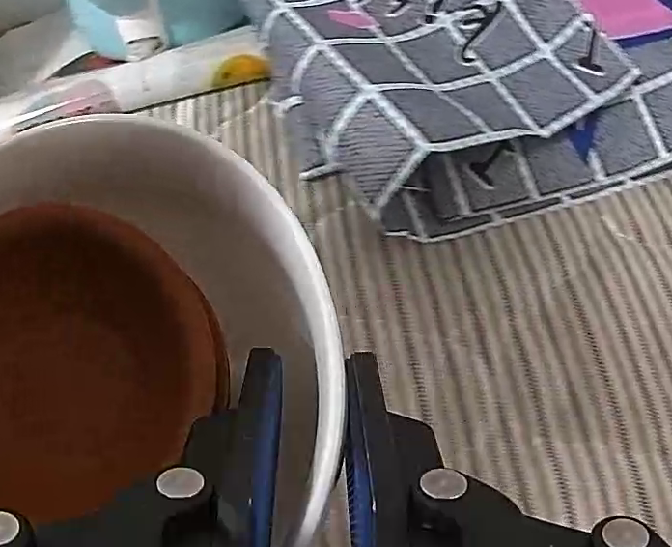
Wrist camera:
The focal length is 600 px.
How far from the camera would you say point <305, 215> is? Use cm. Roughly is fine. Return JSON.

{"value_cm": 30}

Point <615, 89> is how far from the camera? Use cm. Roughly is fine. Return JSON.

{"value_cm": 27}

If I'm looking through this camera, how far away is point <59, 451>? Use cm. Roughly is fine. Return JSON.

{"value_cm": 11}

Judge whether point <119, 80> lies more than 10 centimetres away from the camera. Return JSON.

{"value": true}

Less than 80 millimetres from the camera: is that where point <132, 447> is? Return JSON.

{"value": false}

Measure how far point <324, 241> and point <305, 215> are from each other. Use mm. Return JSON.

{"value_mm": 20}

